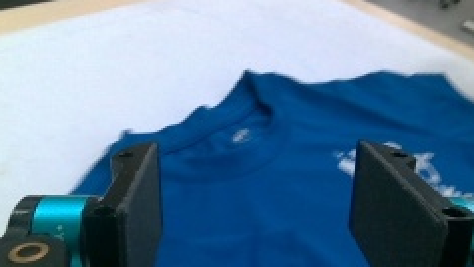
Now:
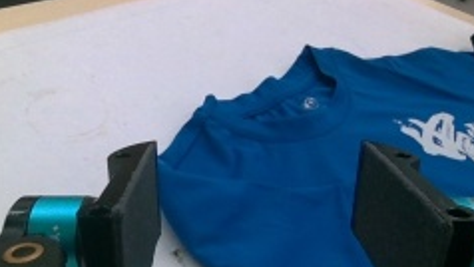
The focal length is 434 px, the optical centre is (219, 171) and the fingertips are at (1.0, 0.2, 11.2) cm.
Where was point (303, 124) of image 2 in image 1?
[230, 161]
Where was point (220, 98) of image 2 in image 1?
[142, 131]
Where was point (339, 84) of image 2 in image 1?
[277, 113]
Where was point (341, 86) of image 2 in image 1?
[279, 115]
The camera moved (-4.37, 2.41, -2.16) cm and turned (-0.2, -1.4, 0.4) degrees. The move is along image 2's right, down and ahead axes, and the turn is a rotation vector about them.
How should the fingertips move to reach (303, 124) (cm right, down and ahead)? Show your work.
In image 1: (230, 161)
Lens distortion: small
With the camera's turn undone = (230, 161) rotated by (0.2, 1.4, -0.4) degrees = (241, 159)
Shift in x = 241 − 303 = -62 px
Pixels from centre = 241 − 219 = 22 px
Depth = (focal length × move right − pixels from centre × move ahead) ÷ shift = (434 × (-4.37) − 22 × (-2.16)) ÷ (-62) = (-1896.58 − (-47.52)) ÷ (-62) = -1849.06 ÷ (-62) = 29.8 cm
Right of the camera = (x − centre x) × depth ÷ focal length = (303 − 219) × 29.8 ÷ 434 = 5.8 cm
Down from the camera = (y − centre y) × depth ÷ focal length = (124 − 171) × 29.8 ÷ 434 = -3.2 cm
From the fingertips = (right, down, depth) − fingertips = (5.8, -3.2, 29.8) − (1.0, 0.2, 11.2) = (4.8, -3.4, 18.6) cm
If I closed now, would that point be between the fingertips? no
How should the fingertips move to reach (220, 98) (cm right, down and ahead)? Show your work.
In image 1: (142, 131)
Lens distortion: small
With the camera's turn undone = (142, 131) rotated by (0.2, 1.4, -0.4) degrees = (153, 130)
Shift in x = 153 − 220 = -67 px
Pixels from centre = 153 − 219 = -66 px
Depth = (focal length × move right − pixels from centre × move ahead) ÷ shift = (434 × (-4.37) − (-66) × (-2.16)) ÷ (-67) = (-1896.58 − 142.56) ÷ (-67) = -2039.14 ÷ (-67) = 30.4 cm
Right of the camera = (x − centre x) × depth ÷ focal length = (220 − 219) × 30.4 ÷ 434 = 0.1 cm
Down from the camera = (y − centre y) × depth ÷ focal length = (98 − 171) × 30.4 ÷ 434 = -5.1 cm
From the fingertips = (right, down, depth) − fingertips = (0.1, -5.1, 30.4) − (1.0, 0.2, 11.2) = (-0.9, -5.3, 19.2) cm
If I closed now, would that point be between the fingertips? no
